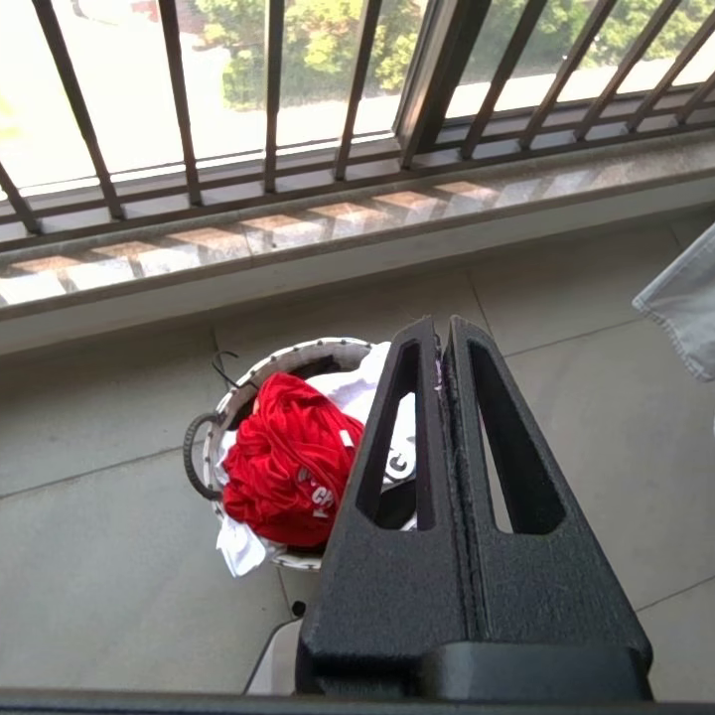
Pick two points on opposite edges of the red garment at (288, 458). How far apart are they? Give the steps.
Actual size ≈ 23.4 cm
Endpoints: (263, 536), (312, 388)
Apparent size = √((312 − 263)² + (536 − 388)²) = 156 px
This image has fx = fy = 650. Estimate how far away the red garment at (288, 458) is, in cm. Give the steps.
Distance = focal length × actual size / apparent size = 650 × 23.4 / 156 = 97.5 cm
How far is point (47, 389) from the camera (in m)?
1.311
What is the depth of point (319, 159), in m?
1.164
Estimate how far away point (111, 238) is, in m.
1.133
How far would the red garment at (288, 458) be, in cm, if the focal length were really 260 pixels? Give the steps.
Distance = focal length × actual size / apparent size = 260 × 23.4 / 156 = 39.0 cm
